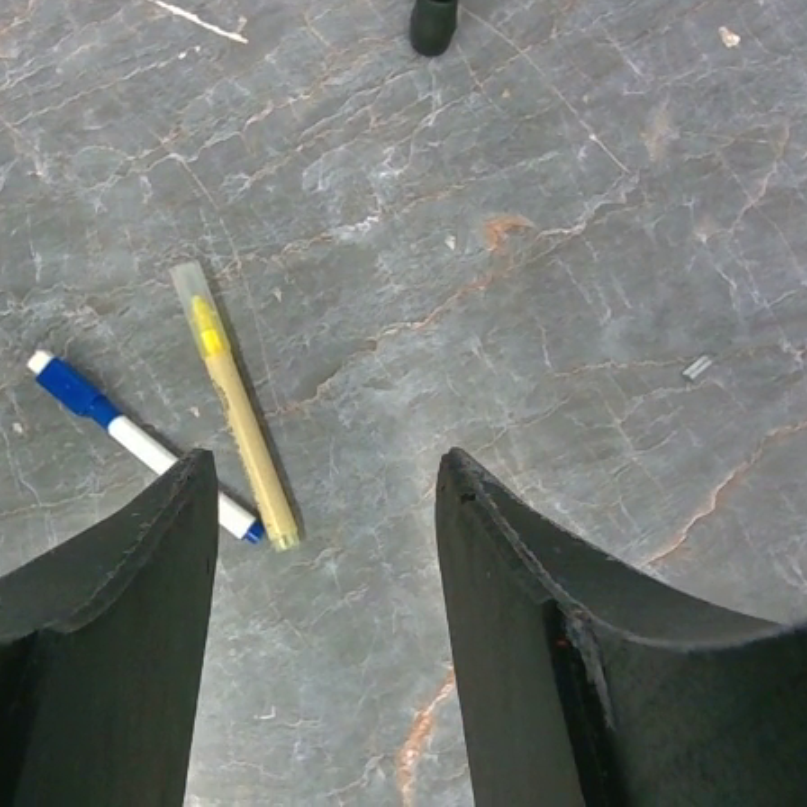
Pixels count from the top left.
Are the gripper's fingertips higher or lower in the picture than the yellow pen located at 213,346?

Lower

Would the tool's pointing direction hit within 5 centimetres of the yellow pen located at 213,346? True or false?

False

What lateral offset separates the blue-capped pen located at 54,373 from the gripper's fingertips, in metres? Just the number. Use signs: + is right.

-0.108

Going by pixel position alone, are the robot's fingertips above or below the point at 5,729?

Above

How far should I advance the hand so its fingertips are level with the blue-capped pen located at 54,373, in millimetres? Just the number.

111

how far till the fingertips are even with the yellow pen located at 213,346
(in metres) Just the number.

0.121

